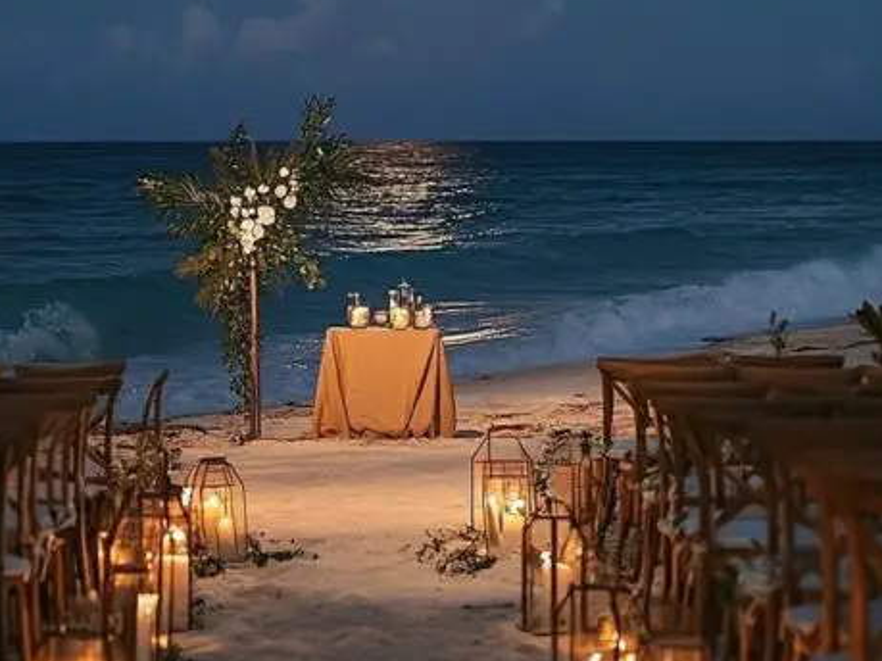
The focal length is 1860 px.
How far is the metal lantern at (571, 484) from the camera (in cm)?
705.5
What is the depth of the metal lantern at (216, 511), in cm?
678.5
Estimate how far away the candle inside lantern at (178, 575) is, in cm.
565.2
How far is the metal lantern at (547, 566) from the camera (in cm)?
562.5
